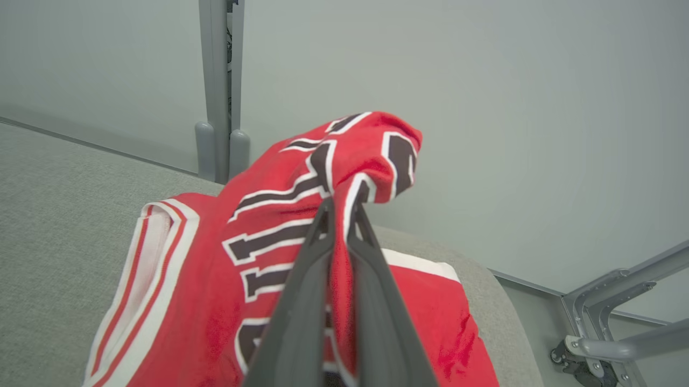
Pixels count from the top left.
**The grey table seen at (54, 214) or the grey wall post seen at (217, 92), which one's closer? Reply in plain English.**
Between the grey wall post seen at (217, 92) and the grey table seen at (54, 214), the lens is nearest to the grey table.

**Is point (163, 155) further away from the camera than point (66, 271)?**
Yes

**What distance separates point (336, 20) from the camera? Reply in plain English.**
Along the camera's viewing axis, point (336, 20) is 38.0 cm out.

